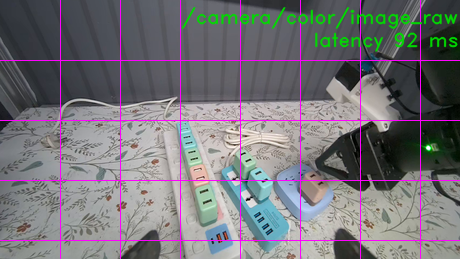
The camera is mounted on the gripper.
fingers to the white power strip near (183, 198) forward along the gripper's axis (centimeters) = 18
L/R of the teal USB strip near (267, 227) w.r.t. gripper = right
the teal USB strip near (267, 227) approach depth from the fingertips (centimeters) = 14
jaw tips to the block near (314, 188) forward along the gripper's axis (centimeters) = 18
